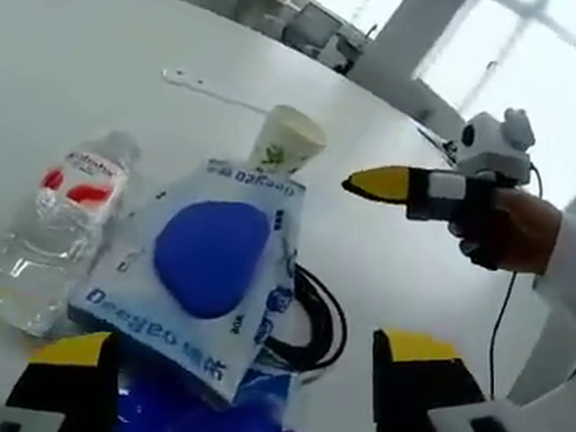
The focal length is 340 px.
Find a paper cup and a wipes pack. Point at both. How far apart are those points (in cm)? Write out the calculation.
Paper cup: pixel (291, 137), depth ≈ 34.6 cm
Wipes pack: pixel (191, 279), depth ≈ 21.4 cm
Difference across the image ≈ 13.8 cm
Depth difference = 34.6 − 21.4 = 13.2 cm
Straight-line distance = √(difference across the image² + depth difference²) = √(13.8² + 13.2²) = 19.1 cm
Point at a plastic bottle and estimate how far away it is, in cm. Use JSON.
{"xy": [50, 242], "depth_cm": 15.5}
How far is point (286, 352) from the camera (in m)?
0.215
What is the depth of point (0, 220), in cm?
19.2
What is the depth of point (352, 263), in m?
0.373
